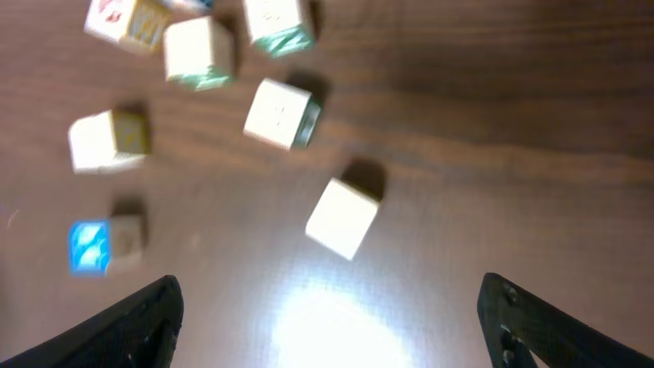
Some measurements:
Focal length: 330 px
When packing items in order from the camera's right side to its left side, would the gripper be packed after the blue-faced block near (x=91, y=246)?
no
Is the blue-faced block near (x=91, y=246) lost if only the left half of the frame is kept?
no
